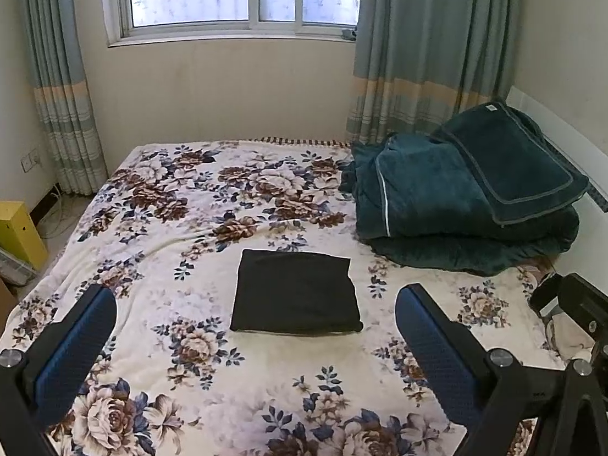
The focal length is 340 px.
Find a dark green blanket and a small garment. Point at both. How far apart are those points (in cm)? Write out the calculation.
Dark green blanket: pixel (479, 196), depth ≈ 88.5 cm
Small garment: pixel (287, 292), depth ≈ 85.9 cm
Gap across the image ≈ 65.5 cm
Depth gap = 88.5 − 85.9 = 2.6 cm
Total distance = √(gap across the image² + depth gap²) = √(65.5² + 2.6²) = 65.6 cm
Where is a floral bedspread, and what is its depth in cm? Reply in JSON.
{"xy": [192, 424], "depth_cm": 58.7}
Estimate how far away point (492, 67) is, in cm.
137.7
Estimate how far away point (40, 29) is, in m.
1.43
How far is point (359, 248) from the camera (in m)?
1.05
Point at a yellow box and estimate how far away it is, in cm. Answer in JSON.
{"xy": [6, 220], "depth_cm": 130.8}
